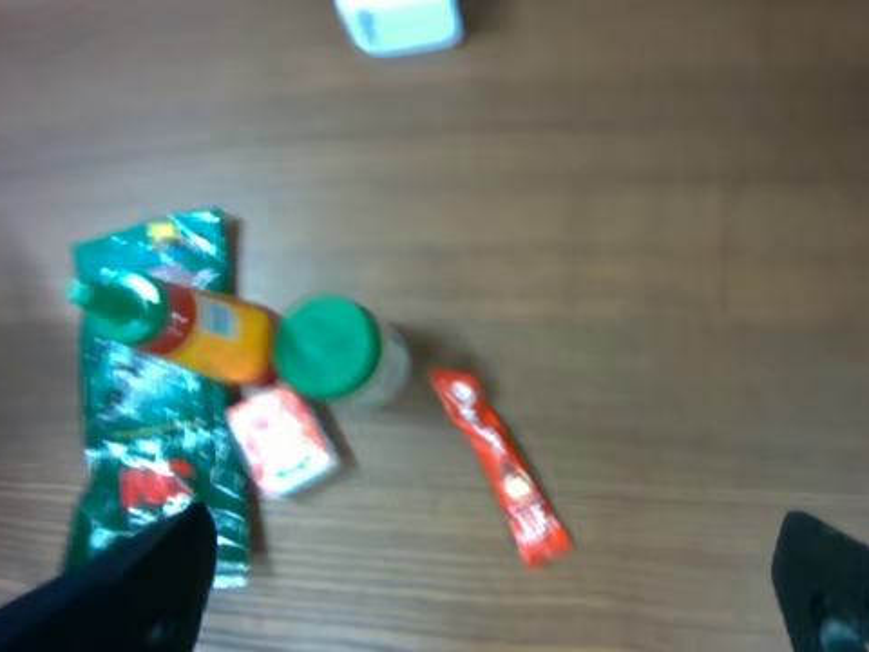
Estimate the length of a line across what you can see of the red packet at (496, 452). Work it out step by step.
Actual size ≈ 14.4 cm
Edge pixels: (454, 371), (552, 559)
Apparent size = √((552 - 454)² + (559 - 371)²) = 212 px
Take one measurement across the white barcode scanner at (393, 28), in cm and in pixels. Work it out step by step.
Actual size ≈ 9.2 cm
Edge pixels: (348, 28), (462, 28)
Apparent size = 462 - 348 = 114 px
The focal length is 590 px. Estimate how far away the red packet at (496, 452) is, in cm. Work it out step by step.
Depth = focal length · actual size / apparent size = 590 · 14.4 / 212 = 40.1 cm
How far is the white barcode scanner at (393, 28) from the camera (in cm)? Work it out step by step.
Depth = focal length · actual size / apparent size = 590 · 9.2 / 114 = 47.6 cm
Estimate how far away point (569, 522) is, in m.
0.404
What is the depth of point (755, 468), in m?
0.393
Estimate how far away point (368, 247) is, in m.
0.468
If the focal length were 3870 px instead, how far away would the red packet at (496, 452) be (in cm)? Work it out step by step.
Depth = focal length · actual size / apparent size = 3870 · 14.4 / 212 = 262.9 cm
